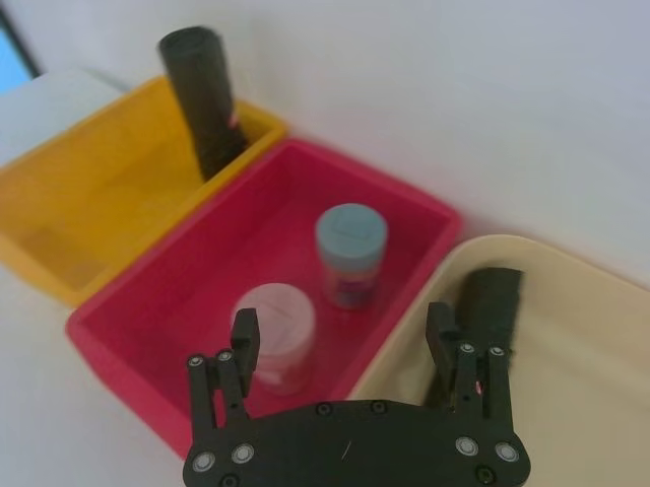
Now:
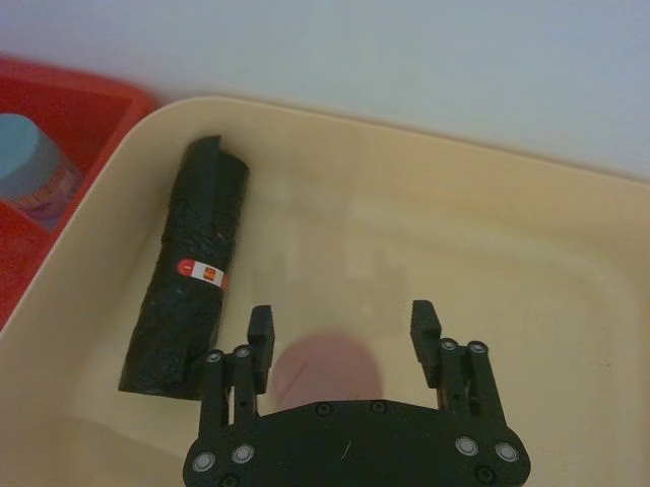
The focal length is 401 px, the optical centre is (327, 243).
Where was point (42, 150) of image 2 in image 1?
[385, 243]
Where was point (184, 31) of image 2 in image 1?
[533, 184]
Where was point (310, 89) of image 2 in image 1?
[636, 262]
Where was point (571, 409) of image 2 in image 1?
out of view
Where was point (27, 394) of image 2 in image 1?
hidden
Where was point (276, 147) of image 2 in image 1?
[566, 295]
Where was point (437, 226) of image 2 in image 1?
out of view
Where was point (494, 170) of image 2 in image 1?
out of view
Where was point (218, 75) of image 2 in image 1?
[538, 221]
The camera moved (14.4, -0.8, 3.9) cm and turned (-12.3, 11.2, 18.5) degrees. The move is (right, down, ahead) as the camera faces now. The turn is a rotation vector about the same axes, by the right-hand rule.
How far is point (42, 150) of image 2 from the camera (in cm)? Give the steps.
Match in image 1: (385, 243)
Lens distortion: small
Corrected for the turn = (385, 243) rotated by (12.3, -11.2, -18.5) degrees = (291, 151)
Parallax in x = 291 − 42 = 249 px
Pixels from centre = 291 − 327 = -36 px
Depth = (focal length × move right − pixels from centre × move ahead) / parallax = (401 × 14.4 − (-36) × 3.9) / 249 = (5774.4 − (-140.4)) / 249 = 5914.8 / 249 = 23.8 cm
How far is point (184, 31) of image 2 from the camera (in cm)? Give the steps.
Match in image 1: (533, 184)
Lens distortion: small
Corrected for the turn = (533, 184) rotated by (12.3, -11.2, -18.5) degrees = (411, 49)
Parallax in x = 411 − 184 = 227 px
Pixels from centre = 411 − 327 = 84 px
Depth = (focal length × move right − pixels from centre × move ahead) / parallax = (401 × 14.4 − 84 × 3.9) / 227 = (5774.4 − 327.6) / 227 = 5446.8 / 227 = 24.0 cm
